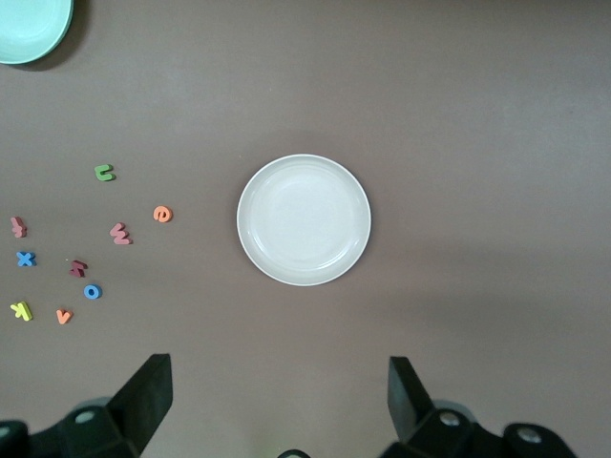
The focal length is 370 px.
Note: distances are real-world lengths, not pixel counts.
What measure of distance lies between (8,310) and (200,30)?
0.57 m

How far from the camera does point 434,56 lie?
0.51 metres

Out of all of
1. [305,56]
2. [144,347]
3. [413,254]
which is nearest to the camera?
[305,56]

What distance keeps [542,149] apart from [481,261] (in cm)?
18.5

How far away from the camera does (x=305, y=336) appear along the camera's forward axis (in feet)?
2.00

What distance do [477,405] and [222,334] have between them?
444 millimetres

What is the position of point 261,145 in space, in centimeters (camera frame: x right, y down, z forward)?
(-7.0, -12.7, 55.3)

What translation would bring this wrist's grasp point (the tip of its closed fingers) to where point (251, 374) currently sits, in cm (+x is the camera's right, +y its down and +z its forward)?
(-8.6, 18.7, 46.7)

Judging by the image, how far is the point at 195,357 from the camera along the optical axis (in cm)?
63.1

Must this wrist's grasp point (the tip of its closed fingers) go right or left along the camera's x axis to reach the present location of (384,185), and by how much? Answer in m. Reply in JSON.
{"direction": "right", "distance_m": 0.125}

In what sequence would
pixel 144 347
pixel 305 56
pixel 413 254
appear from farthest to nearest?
1. pixel 144 347
2. pixel 413 254
3. pixel 305 56

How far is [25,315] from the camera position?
2.061 feet

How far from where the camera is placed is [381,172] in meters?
0.55

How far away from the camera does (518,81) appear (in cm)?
51.3

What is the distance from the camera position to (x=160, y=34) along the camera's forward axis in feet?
1.74

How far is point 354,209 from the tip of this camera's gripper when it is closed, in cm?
40.6

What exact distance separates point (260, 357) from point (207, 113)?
40.2cm

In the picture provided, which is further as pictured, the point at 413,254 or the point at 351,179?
the point at 413,254

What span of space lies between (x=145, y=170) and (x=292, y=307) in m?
0.32

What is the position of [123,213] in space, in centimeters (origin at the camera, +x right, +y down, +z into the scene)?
(-29.4, -2.8, 58.7)

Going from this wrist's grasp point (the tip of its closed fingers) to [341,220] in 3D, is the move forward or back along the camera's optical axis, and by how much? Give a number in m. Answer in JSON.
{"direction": "forward", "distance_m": 0.398}

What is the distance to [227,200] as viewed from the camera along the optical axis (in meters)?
0.57

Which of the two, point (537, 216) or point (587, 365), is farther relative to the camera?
point (587, 365)

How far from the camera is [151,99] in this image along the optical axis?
549 mm

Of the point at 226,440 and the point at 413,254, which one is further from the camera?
the point at 226,440

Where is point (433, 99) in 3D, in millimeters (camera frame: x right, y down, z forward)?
(180, -187, 525)

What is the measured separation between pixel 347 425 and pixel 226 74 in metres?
0.60
